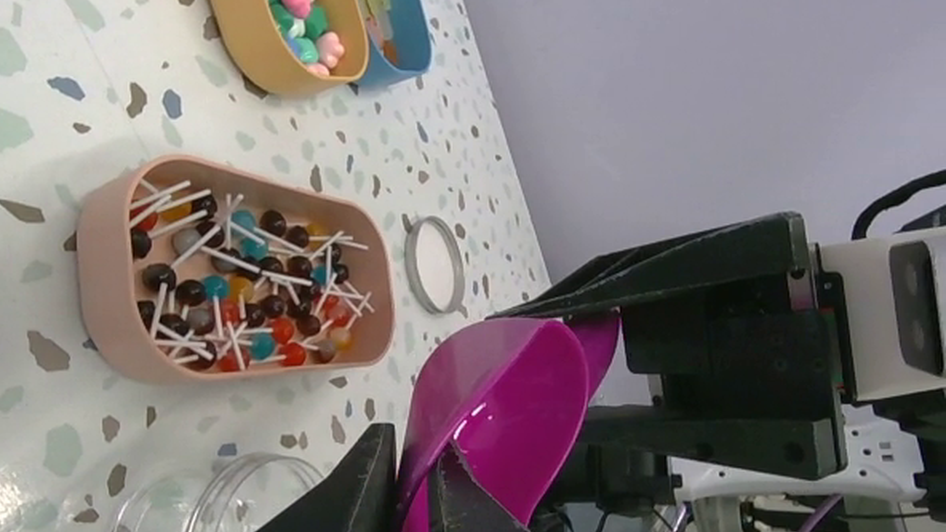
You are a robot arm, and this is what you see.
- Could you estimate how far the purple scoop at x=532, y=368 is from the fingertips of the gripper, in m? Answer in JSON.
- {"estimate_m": 0.057}
